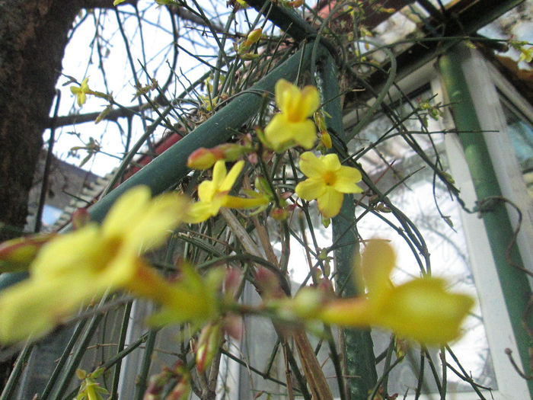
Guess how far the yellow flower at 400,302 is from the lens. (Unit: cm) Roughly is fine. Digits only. 9
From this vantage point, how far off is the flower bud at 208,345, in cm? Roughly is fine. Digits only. 12
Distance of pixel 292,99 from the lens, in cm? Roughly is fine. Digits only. 14
